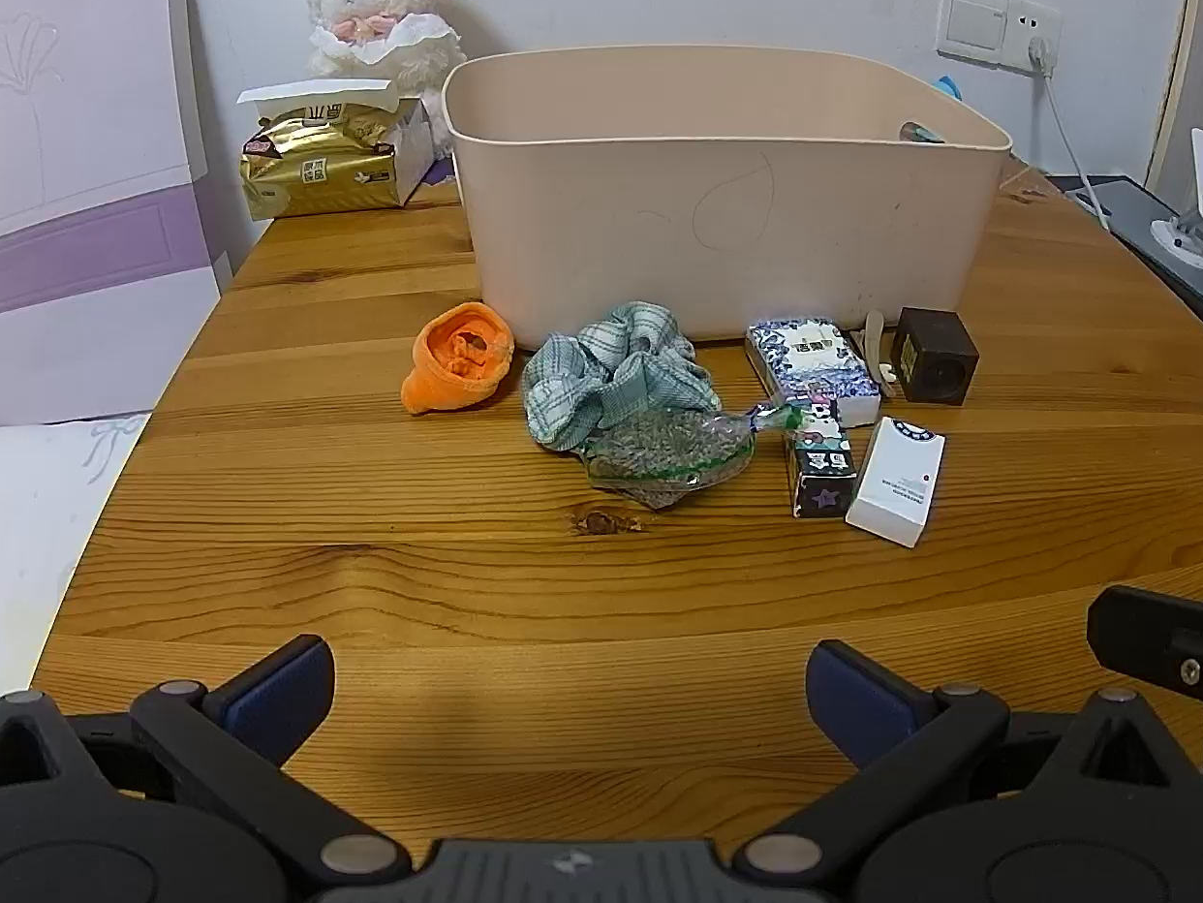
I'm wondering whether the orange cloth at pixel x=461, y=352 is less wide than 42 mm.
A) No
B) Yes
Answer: A
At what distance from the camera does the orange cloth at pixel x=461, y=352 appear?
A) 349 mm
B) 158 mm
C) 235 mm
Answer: A
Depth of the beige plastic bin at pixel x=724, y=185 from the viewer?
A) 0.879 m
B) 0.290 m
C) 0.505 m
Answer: B
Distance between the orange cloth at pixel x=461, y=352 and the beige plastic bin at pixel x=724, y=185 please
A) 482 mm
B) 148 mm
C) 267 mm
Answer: B
